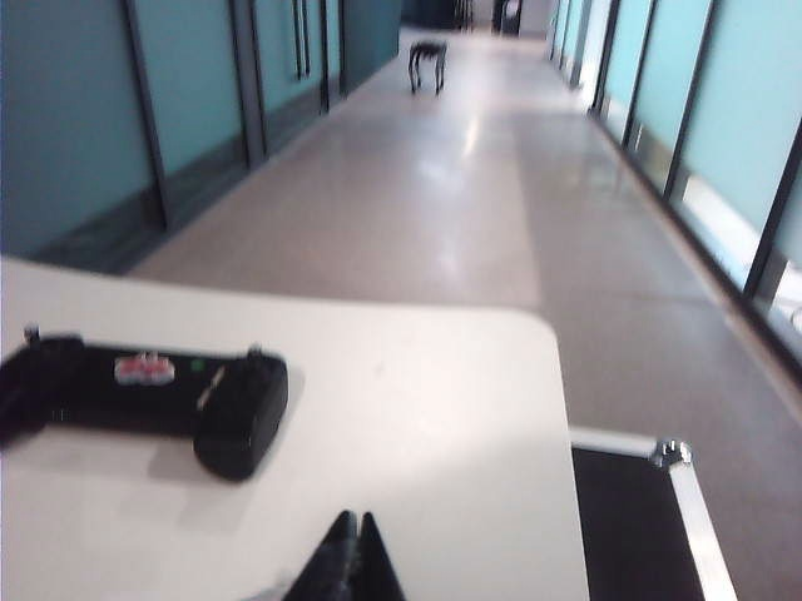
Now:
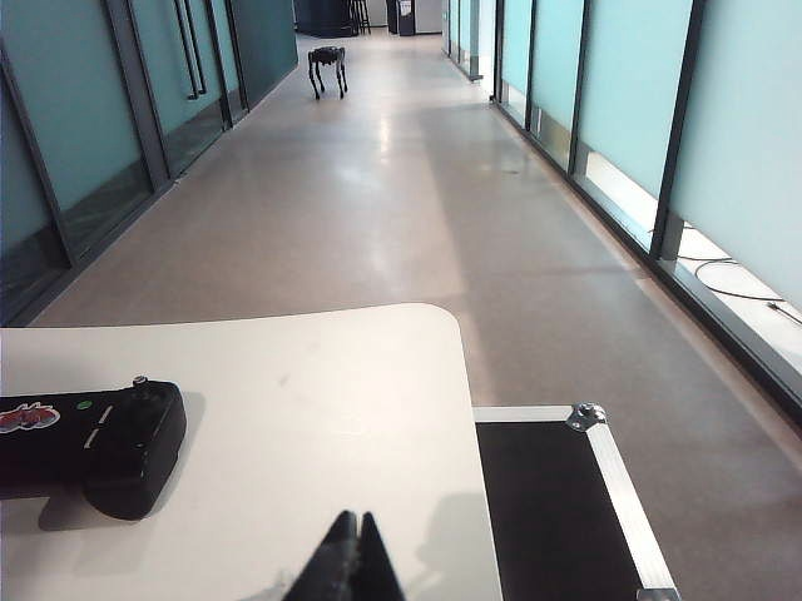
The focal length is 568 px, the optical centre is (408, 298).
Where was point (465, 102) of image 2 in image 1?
[562, 109]
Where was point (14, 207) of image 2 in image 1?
[124, 165]
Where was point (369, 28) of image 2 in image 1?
[472, 26]
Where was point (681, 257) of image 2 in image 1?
[778, 299]
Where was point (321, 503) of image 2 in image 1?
[410, 501]
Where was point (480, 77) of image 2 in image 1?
[581, 85]
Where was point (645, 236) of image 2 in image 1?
[741, 271]
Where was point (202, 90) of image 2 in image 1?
[305, 74]
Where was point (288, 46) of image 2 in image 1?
[391, 37]
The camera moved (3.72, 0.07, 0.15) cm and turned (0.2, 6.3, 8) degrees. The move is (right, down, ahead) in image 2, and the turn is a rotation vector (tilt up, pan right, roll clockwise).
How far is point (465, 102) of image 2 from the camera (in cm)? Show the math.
Same point in image 1: (562, 109)
Lens distortion: small
With the camera's turn undone = (562, 109) rotated by (-0.2, -6.3, -8) degrees = (470, 100)
Parallax in x = 470 - 465 = 5 px, too small to triangulate
Depth ≈ 532.8 cm
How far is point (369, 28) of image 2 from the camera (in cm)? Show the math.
Same point in image 1: (472, 26)
Lens distortion: small
With the camera's turn undone = (472, 26) rotated by (-0.2, -6.3, -8) degrees = (371, 27)
Parallax in x = 371 - 369 = 2 px, too small to triangulate
Depth ≈ 803.4 cm
